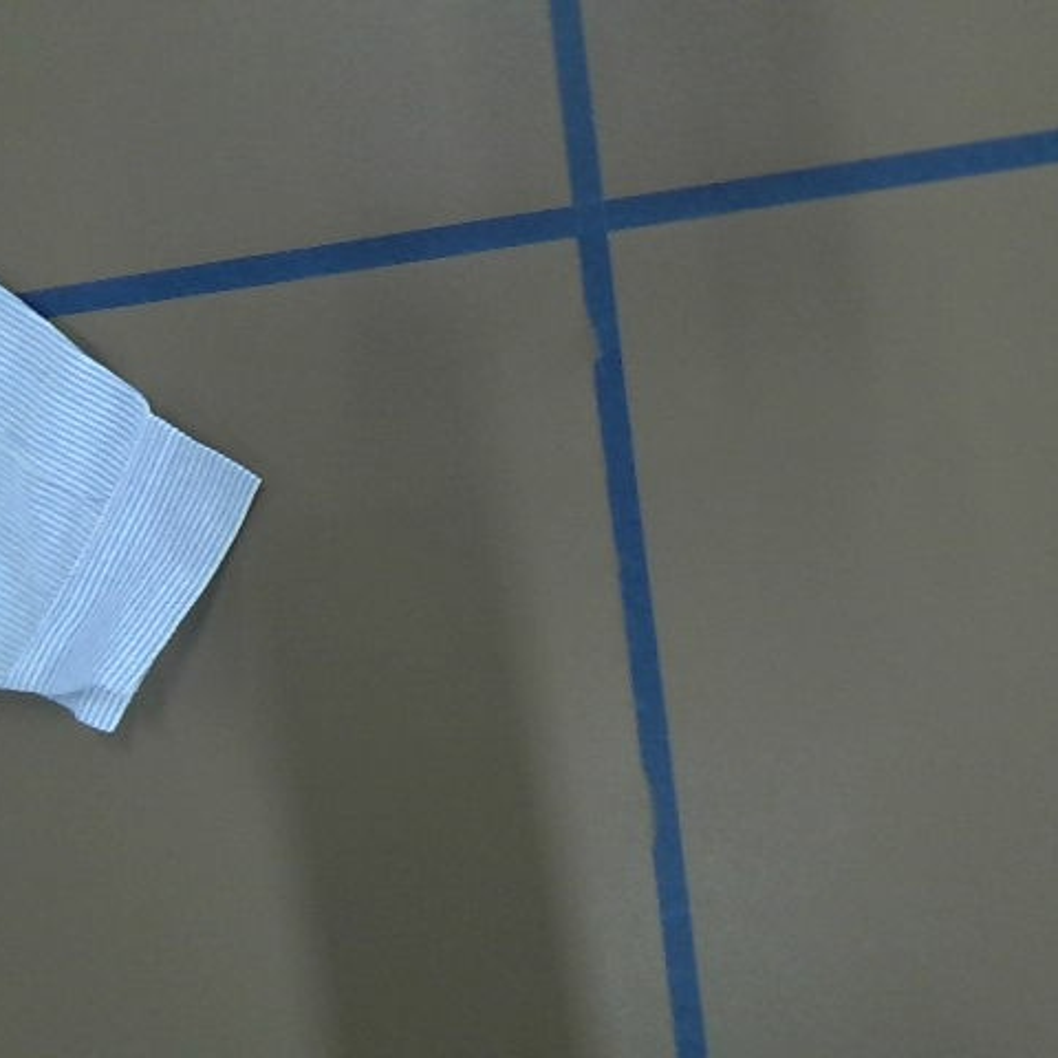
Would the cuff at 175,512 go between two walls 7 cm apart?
Yes.
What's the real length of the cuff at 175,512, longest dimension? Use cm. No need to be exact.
Around 10 cm, longest side.
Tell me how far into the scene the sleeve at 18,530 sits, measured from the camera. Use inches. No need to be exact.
Maybe 14 in.
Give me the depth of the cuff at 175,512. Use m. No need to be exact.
It's about 0.35 m away.
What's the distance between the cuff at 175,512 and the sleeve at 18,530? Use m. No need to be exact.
About 0.06 m.
